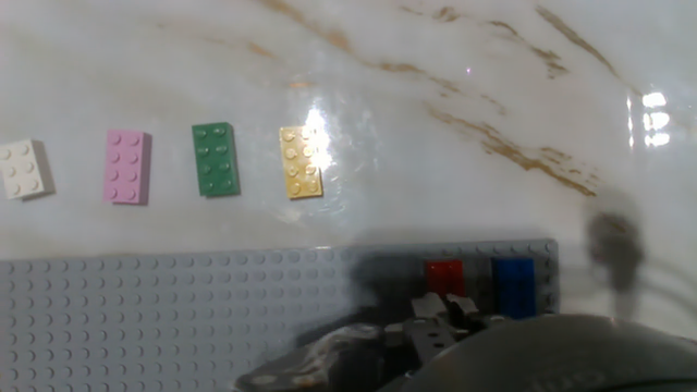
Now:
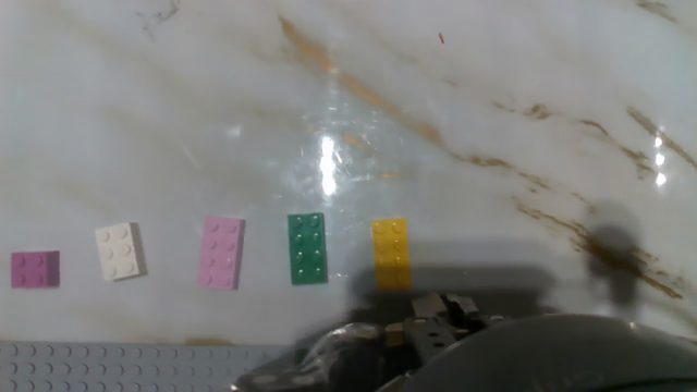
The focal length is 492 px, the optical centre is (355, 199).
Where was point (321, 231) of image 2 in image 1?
[228, 141]
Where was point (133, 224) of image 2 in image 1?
[36, 142]
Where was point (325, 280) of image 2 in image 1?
[234, 193]
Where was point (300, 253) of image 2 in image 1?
[207, 164]
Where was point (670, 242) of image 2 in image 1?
[582, 140]
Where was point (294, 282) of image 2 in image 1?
[202, 195]
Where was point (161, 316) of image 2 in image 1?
[71, 235]
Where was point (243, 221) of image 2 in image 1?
[146, 134]
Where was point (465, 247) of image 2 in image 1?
[378, 154]
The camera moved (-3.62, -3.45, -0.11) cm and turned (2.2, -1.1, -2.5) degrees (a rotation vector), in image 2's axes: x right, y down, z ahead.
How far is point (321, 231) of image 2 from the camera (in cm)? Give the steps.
Same point in image 1: (228, 141)
Lens distortion: small
Without the rotation = (228, 141) rotated by (-2.2, 1.1, 2.5) degrees = (241, 155)
Disparity in x = 241 - 321 = -80 px
Pixels from centre = 241 - 355 = -114 px
Depth = (focal length × move right - pixels from centre × move ahead) / disparity = (492 × (-3.62) - (-114) × (-0.11)) / (-80) = (-1781.04 - 12.54) / (-80) = -1793.58 / (-80) = 22.4 cm
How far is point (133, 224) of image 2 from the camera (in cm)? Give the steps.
Same point in image 1: (36, 142)
Lens distortion: small
Without the rotation = (36, 142) rotated by (-2.2, 1.1, 2.5) degrees = (53, 148)
Disparity in x = 53 - 133 = -80 px
Pixels from centre = 53 - 355 = -302 px
Depth = (focal length × move right - pixels from centre × move ahead) / disparity = (492 × (-3.62) - (-302) × (-0.11)) / (-80) = (-1781.04 - 33.22) / (-80) = -1814.26 / (-80) = 22.7 cm
